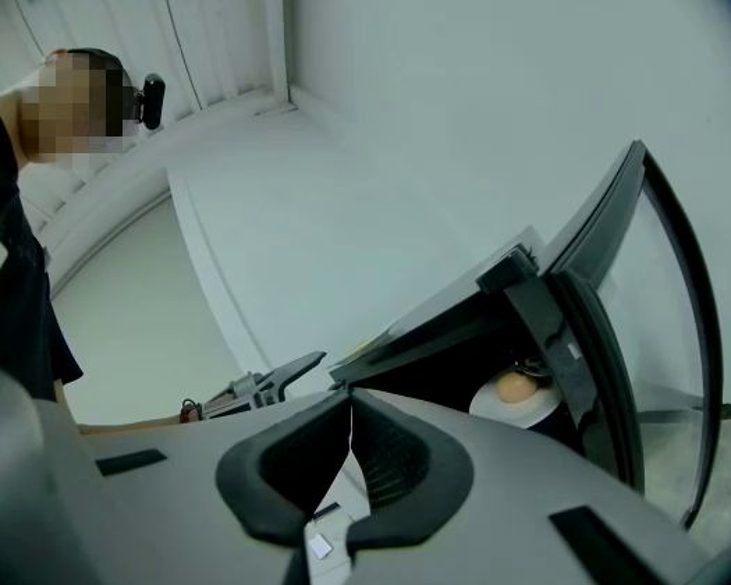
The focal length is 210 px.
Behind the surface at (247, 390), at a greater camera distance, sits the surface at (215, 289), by 55.8 centimeters.
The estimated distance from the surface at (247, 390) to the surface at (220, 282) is 76.2 centimeters.
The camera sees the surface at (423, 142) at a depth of 77.0 centimeters.
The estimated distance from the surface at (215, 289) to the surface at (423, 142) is 108.8 centimeters.
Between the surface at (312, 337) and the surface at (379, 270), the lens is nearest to the surface at (312, 337).
